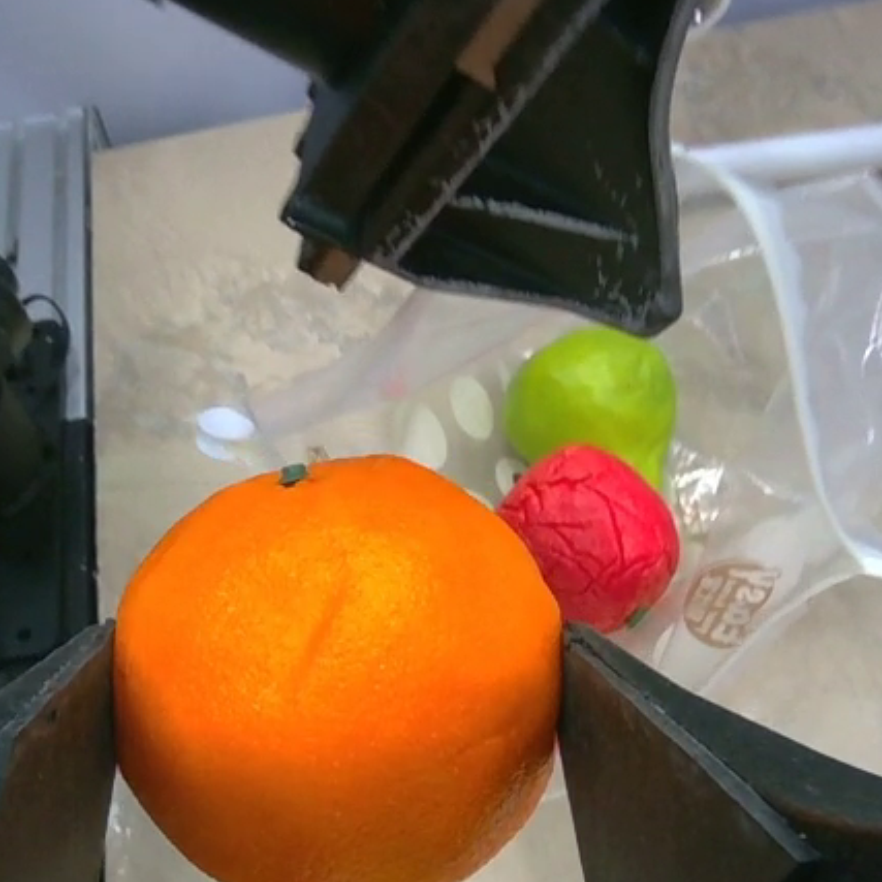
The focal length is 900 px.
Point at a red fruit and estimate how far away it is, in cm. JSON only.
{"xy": [589, 515], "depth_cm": 31.6}
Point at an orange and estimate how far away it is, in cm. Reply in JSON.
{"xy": [339, 643], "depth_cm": 11.5}
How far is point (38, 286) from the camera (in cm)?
51.9
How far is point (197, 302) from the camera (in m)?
0.506
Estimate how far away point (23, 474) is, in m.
0.415
